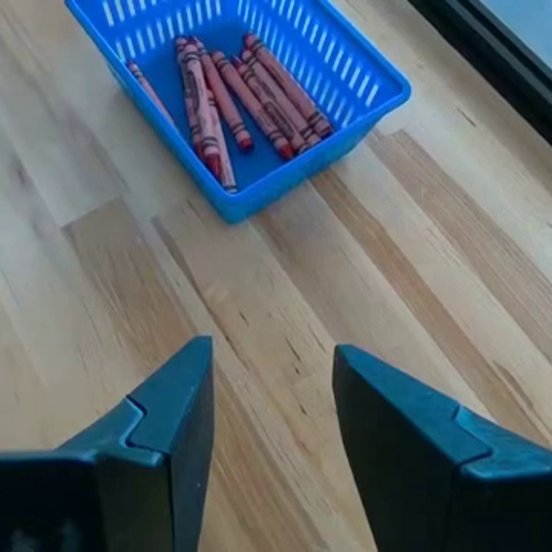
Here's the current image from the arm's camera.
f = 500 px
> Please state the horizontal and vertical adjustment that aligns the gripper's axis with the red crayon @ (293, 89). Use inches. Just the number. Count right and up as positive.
(0.8, 2.2)
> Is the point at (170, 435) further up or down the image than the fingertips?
Down
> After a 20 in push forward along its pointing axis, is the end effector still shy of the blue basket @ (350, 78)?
No
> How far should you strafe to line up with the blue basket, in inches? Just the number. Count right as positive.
1.9
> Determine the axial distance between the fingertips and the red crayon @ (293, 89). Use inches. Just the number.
8.7
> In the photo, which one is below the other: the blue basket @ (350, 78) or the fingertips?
The fingertips
